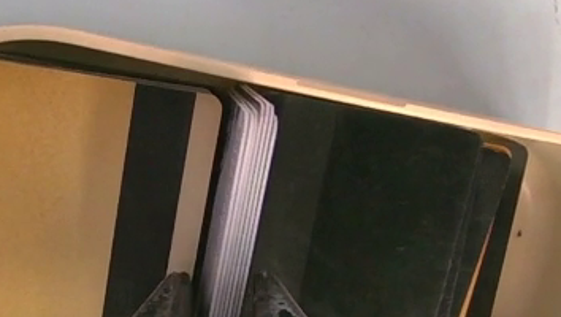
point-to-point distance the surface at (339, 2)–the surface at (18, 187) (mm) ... 97
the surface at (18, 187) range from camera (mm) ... 134
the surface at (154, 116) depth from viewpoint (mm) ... 140
